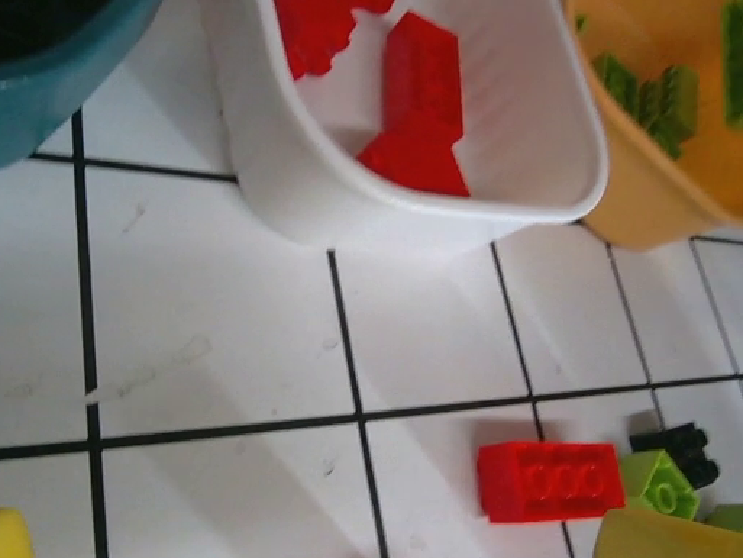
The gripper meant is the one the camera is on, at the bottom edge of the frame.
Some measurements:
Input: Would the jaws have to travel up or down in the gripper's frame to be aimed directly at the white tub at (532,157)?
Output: up
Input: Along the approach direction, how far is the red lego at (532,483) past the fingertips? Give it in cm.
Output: 10.9 cm
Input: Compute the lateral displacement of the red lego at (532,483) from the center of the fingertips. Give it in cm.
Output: 9.0 cm to the right
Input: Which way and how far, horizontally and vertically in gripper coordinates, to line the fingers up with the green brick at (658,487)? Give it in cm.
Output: 16.3 cm to the right, 11.1 cm down
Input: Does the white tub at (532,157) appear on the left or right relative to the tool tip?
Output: right
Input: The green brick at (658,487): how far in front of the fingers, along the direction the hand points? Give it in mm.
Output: 135 mm
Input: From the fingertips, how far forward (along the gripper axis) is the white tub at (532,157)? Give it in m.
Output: 0.209 m
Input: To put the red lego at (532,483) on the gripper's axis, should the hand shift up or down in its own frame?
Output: down
